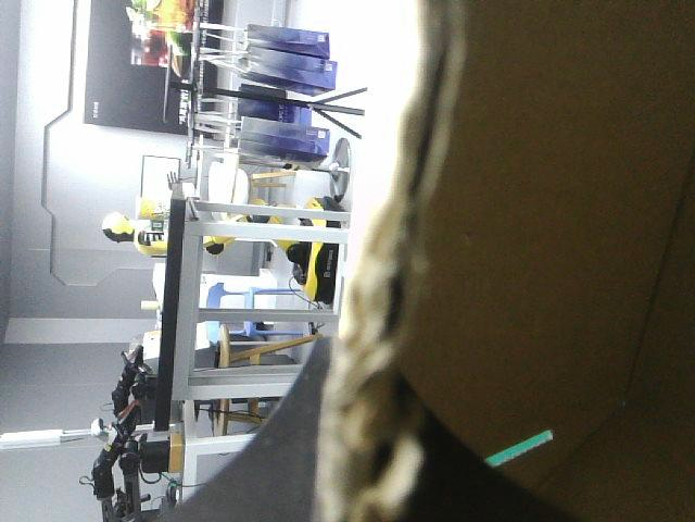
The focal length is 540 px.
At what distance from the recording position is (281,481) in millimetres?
67

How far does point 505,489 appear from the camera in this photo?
2.50 inches

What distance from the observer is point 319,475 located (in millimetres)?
68

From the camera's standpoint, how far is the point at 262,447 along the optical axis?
0.076m

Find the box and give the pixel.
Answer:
(543, 218)

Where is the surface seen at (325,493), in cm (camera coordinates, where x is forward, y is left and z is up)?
(6.4, 0.2, -3.1)

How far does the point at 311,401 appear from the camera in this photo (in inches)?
3.48

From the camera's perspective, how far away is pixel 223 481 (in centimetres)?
6.8

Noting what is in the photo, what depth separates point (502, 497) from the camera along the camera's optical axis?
0.061 meters

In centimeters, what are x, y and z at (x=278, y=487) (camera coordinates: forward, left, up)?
(6.5, 0.8, -3.1)

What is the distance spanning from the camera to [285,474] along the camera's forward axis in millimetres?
68
